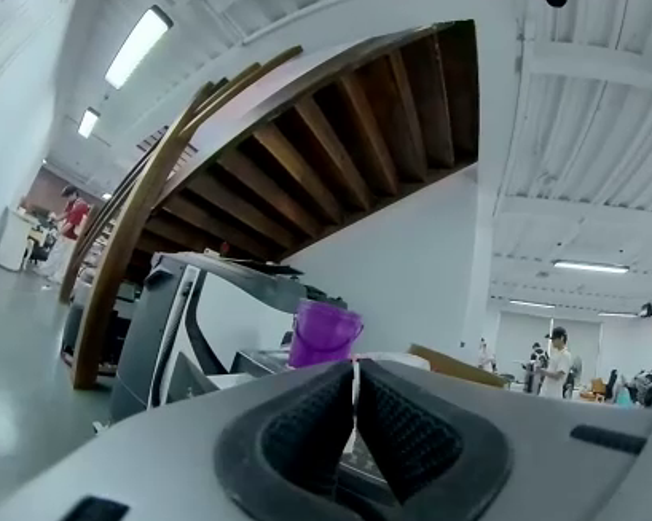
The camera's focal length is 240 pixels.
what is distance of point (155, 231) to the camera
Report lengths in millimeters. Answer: 1601 millimeters.
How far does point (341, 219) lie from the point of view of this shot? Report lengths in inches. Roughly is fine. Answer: 85 inches.
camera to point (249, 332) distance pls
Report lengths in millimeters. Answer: 779 millimeters.
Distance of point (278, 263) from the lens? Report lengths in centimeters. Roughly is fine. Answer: 238 centimeters.
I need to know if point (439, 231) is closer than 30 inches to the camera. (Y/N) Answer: N.
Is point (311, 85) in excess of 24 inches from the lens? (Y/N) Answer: Y.
